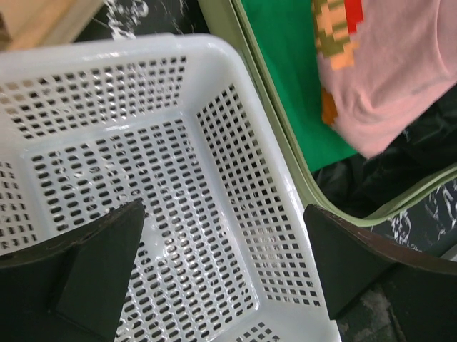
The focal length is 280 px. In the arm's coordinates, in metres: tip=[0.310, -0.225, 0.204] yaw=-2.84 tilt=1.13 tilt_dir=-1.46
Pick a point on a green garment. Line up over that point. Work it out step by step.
Green garment: pixel (281, 23)
Spot straight below the gripper: (163, 223)
Offset right in the picture ≈ 0.136 m
Offset up in the picture ≈ 0.280 m
Picture right, in the arm's axes = (cos(yaw), sin(yaw)) = (cos(-2.84), sin(-2.84)) = (-0.955, -0.297)
Picture up, in the arm's axes = (-sin(yaw), cos(yaw)) = (0.297, -0.955)
Move = offset right · picture right + offset up · picture up = 0.136 · (-0.955, -0.297) + 0.280 · (0.297, -0.955) = (-0.047, -0.308) m
New position = tip + move = (0.310, -0.225) + (-0.047, -0.308) = (0.263, -0.533) m
Length of the move = √((-0.047)² + (-0.308)²) = 0.312 m
Lined up before the move (within 0.02 m)? 0.312 ≥ 0.02, so no
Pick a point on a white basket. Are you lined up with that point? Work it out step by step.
White basket: pixel (153, 119)
Spot straight below the gripper: (163, 223)
Offset right in the picture ≈ -0.022 m
Offset up in the picture ≈ 0.121 m
Picture right, in the arm's axes = (cos(yaw), sin(yaw)) = (cos(-2.84), sin(-2.84)) = (-0.955, -0.297)
Picture up, in the arm's axes = (-sin(yaw), cos(yaw)) = (0.297, -0.955)
Move = offset right · picture right + offset up · picture up = -0.022 · (-0.955, -0.297) + 0.121 · (0.297, -0.955) = (0.057, -0.109) m
New position = tip + move = (0.310, -0.225) + (0.057, -0.109) = (0.367, -0.334) m
Length of the move = √(0.057² + (-0.109)²) = 0.123 m
Lined up (within 0.02 m)? 0.123 ≥ 0.02, so no
